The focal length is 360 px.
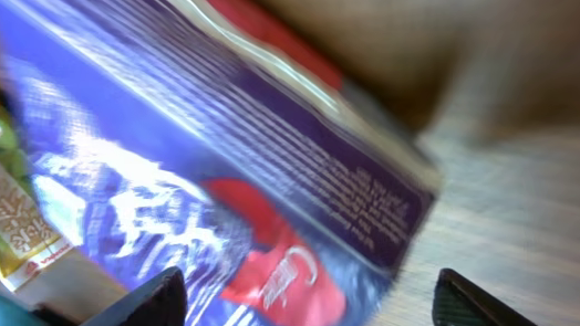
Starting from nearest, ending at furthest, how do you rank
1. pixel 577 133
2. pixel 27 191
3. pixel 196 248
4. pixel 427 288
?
pixel 577 133
pixel 196 248
pixel 427 288
pixel 27 191

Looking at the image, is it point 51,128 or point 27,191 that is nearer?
point 51,128

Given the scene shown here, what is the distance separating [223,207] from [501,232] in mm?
92

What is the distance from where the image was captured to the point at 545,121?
0.305ft

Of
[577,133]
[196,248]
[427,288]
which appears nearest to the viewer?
[577,133]

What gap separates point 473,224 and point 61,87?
0.459 feet

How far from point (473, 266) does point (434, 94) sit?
0.230 feet

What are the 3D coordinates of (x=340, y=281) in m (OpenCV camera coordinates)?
(0.014, 0.032, 0.098)

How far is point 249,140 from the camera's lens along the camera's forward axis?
0.318 ft

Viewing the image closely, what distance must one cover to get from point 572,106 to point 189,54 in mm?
101

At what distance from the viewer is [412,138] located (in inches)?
4.45

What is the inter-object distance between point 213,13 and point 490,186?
9.8 cm

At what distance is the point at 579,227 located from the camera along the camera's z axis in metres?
0.104

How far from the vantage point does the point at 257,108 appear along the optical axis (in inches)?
3.80

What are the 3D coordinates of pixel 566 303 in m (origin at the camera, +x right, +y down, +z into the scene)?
(0.096, 0.049, 0.120)

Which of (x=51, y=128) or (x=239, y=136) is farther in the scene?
(x=51, y=128)

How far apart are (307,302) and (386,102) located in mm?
65

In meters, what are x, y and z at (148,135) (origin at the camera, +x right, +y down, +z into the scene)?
(-0.040, -0.008, 0.105)

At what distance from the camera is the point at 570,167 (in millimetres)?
96

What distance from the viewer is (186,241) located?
0.114m

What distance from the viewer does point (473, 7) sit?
0.087 m

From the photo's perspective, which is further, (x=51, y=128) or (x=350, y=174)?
(x=51, y=128)

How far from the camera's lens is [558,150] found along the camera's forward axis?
9.5 centimetres
